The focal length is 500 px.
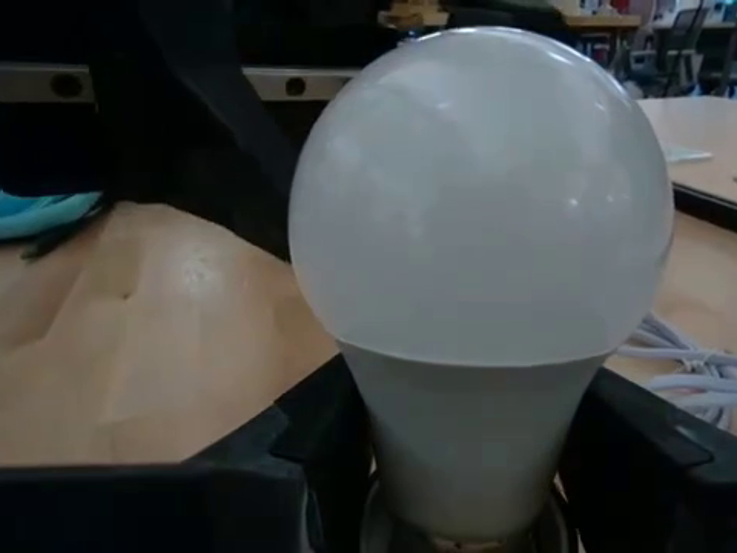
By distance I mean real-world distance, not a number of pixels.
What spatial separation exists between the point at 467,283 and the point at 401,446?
1.29 inches

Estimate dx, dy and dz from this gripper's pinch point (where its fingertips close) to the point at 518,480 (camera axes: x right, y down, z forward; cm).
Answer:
(0.5, 1.5, -2.6)

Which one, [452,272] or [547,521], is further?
[547,521]

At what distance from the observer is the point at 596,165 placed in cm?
6.2

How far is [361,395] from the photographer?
83mm

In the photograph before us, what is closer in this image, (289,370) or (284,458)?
(284,458)

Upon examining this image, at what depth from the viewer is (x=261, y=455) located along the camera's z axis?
0.202 feet

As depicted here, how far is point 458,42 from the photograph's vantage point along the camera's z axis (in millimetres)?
70

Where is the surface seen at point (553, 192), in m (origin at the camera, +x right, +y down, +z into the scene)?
(0.023, -0.011, 0.062)

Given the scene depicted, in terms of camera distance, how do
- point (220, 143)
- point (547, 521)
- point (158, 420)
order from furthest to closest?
point (158, 420)
point (220, 143)
point (547, 521)

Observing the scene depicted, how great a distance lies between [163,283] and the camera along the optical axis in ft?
1.217

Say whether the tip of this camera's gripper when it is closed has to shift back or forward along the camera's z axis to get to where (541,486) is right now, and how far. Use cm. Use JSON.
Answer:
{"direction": "back", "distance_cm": 2.1}

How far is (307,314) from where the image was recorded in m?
0.323

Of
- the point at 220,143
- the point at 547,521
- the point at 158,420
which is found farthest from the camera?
the point at 158,420

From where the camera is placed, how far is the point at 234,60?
133 mm

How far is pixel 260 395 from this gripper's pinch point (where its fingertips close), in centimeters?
16.6

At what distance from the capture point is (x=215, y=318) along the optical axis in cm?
32.1

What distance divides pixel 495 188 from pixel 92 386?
26.4 cm

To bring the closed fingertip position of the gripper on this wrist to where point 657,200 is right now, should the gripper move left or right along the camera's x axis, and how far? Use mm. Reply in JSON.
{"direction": "right", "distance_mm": 20}

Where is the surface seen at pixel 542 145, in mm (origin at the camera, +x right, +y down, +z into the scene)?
(22, -17, 62)

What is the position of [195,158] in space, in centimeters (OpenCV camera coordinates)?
(-4.5, -3.1, 13.7)

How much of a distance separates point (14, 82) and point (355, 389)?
0.118m

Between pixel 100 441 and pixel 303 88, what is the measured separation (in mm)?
176

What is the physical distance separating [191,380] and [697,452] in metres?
0.248

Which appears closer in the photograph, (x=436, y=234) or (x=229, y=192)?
(x=436, y=234)

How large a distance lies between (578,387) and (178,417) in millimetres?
212

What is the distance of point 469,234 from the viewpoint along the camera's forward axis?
0.207ft
